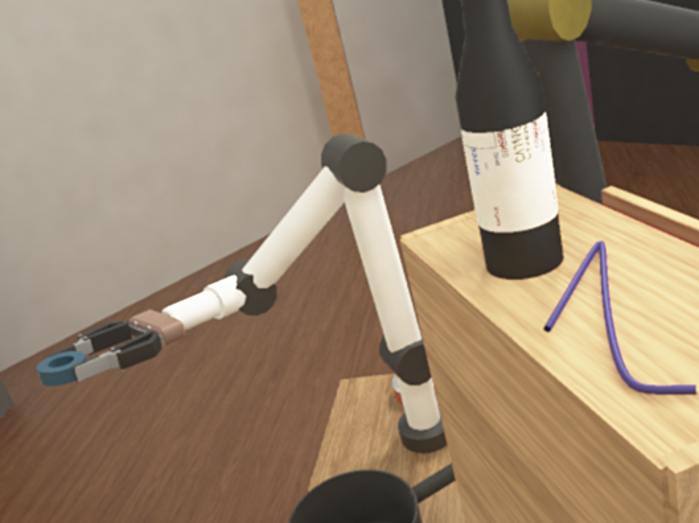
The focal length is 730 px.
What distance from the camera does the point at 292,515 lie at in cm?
94.8

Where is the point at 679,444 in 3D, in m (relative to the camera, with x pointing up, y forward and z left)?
(-0.090, 0.356, -0.162)

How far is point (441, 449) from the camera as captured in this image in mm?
1139

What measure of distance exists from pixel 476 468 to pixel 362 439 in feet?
1.798

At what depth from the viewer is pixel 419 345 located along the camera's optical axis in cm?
107.1

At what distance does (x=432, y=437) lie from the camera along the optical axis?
3.686 ft

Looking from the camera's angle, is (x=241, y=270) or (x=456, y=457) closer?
(x=456, y=457)

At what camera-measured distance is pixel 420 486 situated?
93.7 cm

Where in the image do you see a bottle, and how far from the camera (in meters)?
(504,127), 0.499 meters

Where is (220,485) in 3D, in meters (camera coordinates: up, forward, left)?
(-0.746, 2.430, 0.431)

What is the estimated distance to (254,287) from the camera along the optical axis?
1.098 meters

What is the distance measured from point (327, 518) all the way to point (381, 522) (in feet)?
0.258

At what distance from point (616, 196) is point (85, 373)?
653mm

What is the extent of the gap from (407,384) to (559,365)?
2.238 feet

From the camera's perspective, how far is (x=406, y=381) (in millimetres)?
1082

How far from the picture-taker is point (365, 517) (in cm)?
102.6
